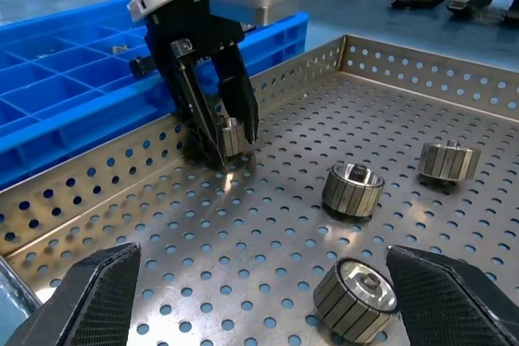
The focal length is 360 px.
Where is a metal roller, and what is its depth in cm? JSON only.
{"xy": [354, 296], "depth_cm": 15.4}
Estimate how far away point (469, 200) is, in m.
0.245
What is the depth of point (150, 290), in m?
0.195
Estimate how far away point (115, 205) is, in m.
0.245
